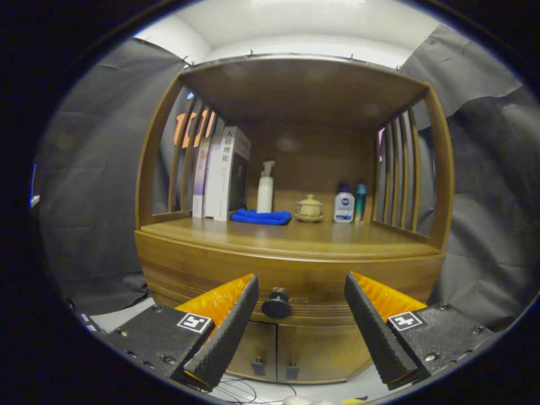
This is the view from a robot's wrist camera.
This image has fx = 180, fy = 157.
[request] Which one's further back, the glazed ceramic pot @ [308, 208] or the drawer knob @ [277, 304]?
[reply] the glazed ceramic pot
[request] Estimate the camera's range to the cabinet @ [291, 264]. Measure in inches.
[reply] 8.9 inches
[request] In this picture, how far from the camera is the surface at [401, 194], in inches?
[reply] 14.9 inches
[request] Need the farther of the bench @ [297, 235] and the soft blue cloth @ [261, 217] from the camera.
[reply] the soft blue cloth
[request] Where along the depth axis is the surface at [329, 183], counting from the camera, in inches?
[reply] 22.9 inches
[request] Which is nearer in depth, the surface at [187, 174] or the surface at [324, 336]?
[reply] the surface at [324, 336]
